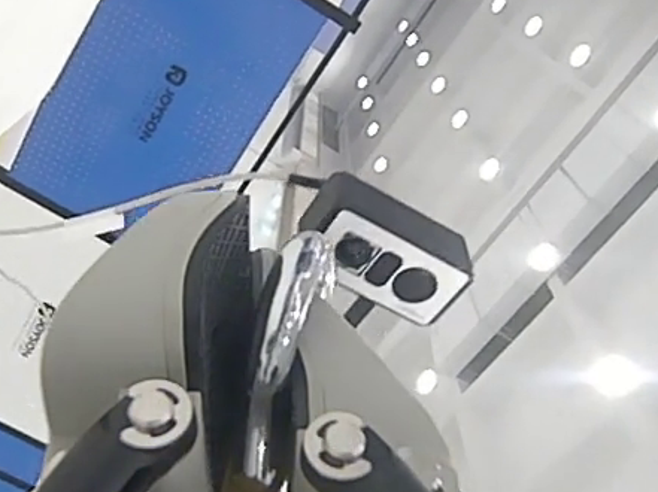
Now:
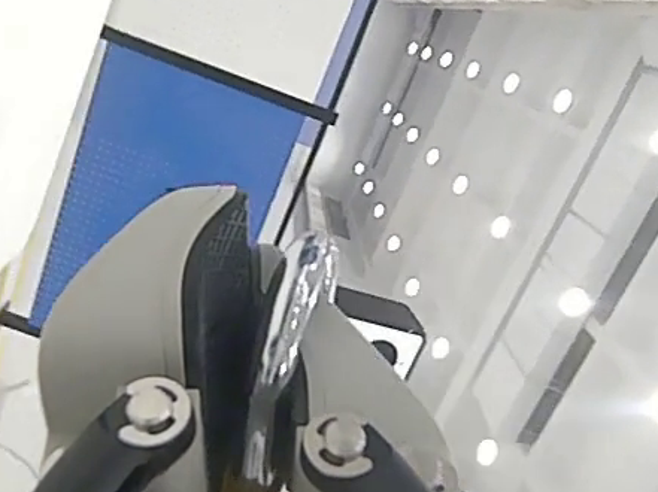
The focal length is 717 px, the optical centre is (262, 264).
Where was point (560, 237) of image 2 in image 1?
[544, 191]
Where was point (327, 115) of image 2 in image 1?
[349, 22]
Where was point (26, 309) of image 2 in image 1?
[7, 161]
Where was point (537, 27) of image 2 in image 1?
out of view
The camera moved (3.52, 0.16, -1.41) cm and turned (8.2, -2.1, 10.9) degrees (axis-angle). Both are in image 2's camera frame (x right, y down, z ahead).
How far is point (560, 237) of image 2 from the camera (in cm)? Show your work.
Same point in image 1: (544, 191)
Lens distortion: small
With the camera's turn undone = (544, 191) rotated by (-8.2, 2.1, -10.9) degrees = (562, 238)
Disparity in x = 562 - 560 = 2 px, too small to triangulate
Depth ≈ 1022.2 cm
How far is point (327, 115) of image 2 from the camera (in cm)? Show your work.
Same point in image 1: (349, 22)
Lens distortion: small
With the camera's turn undone = (349, 22) rotated by (-8.2, 2.1, -10.9) degrees = (336, 117)
Disparity in x = 336 - 327 = 9 px, too small to triangulate
Depth ≈ 309.3 cm
